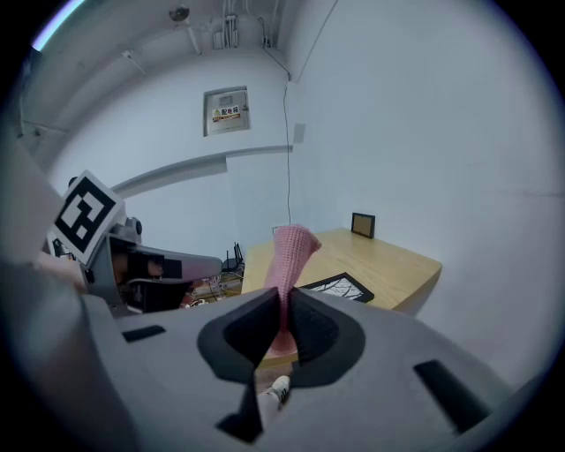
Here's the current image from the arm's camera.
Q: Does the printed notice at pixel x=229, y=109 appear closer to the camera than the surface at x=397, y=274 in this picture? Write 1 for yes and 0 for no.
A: 0
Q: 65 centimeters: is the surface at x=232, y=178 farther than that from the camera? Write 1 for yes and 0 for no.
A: 1
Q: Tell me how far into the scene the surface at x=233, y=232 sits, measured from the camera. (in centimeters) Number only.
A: 134.2
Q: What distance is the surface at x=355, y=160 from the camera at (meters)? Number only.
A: 0.595
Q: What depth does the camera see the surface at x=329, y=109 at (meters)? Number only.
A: 0.660
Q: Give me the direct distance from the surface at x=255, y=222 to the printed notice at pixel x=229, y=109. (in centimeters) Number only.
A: 118.5
